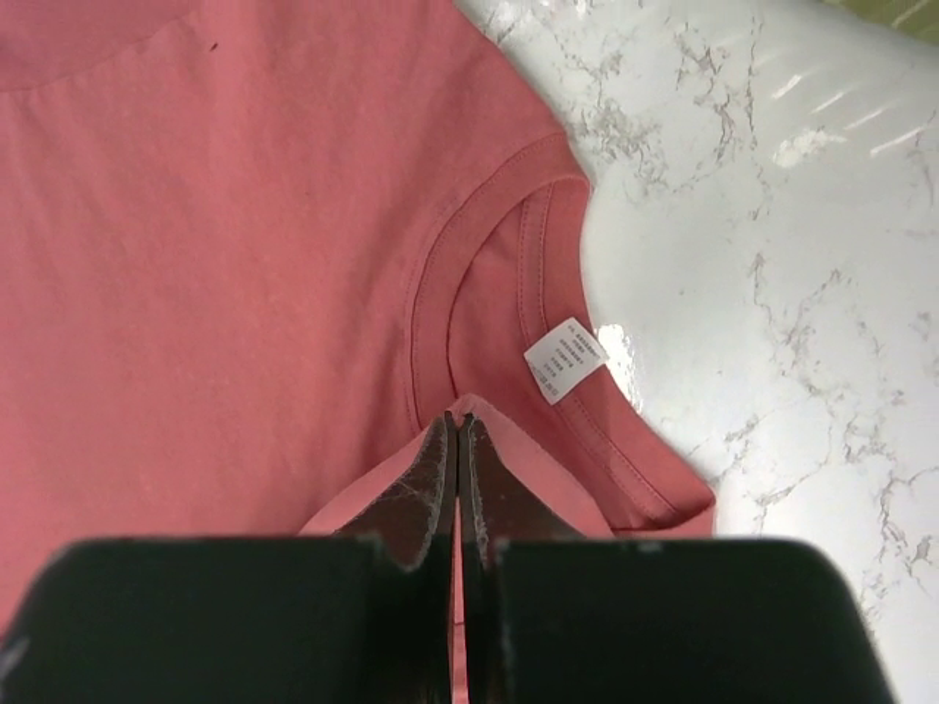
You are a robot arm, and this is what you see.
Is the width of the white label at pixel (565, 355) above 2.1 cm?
yep
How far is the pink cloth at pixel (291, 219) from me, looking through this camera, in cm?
Relative to the camera, the pink cloth at pixel (291, 219) sits at a depth of 26.3 cm.
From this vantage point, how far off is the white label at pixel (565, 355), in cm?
The white label at pixel (565, 355) has a depth from the camera of 25.2 cm.
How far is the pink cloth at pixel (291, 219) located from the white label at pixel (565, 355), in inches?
distance from the pink cloth at pixel (291, 219) to the white label at pixel (565, 355) is roughly 5.5 in
